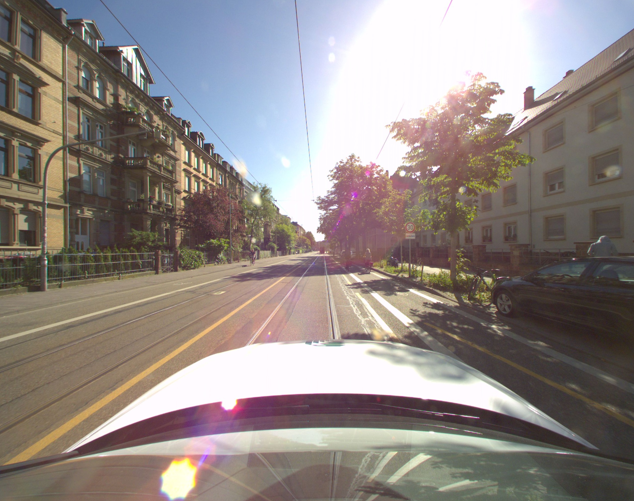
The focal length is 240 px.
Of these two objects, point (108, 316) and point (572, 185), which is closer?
point (108, 316)

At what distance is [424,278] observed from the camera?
11.7 meters

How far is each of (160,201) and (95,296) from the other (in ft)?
50.9

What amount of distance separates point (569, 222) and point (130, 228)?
32647 mm

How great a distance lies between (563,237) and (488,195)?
8.08 metres

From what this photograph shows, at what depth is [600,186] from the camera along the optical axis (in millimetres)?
12664

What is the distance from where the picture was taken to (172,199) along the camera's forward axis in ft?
77.9

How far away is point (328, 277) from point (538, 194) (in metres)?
16.1

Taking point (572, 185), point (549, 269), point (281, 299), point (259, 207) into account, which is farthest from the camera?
point (259, 207)

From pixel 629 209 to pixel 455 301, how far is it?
1244 centimetres

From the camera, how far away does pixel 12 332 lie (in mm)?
4765

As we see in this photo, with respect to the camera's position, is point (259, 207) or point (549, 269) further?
point (259, 207)

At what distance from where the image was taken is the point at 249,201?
44195mm

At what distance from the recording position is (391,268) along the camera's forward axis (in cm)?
1625

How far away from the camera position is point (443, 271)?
10189mm

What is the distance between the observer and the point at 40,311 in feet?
21.4

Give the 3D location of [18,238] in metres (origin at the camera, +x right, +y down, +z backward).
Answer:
(-16.38, -0.63, -13.39)

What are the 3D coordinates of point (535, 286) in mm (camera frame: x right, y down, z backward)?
(4395, 718, -4693)

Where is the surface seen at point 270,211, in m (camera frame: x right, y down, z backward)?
(-8.61, -7.16, -44.18)

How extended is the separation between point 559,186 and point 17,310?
26.0 meters

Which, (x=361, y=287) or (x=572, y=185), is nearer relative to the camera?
(x=361, y=287)

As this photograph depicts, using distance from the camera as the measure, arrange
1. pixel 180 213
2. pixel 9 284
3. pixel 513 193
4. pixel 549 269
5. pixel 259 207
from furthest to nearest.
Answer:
pixel 259 207 → pixel 180 213 → pixel 513 193 → pixel 9 284 → pixel 549 269

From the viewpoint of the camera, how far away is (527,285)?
490 centimetres
